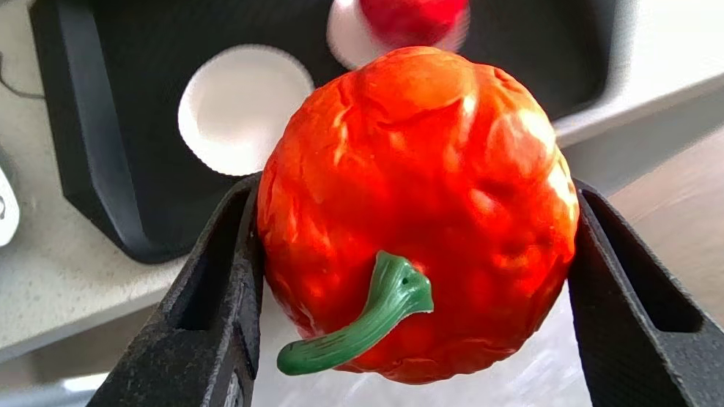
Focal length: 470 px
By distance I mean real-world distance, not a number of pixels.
### Determine the distance from point (525, 363) to point (4, 88).
Around 43.5 inches, point to point.

### What's the distance between the bare white disc @ (243, 109) and point (278, 28)?
Around 3.0 inches, point to point.

### How far away from the viewer does the black tray @ (123, 84) sit?
15.8 inches or so.

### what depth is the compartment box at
This photo doesn't show any compartment box.

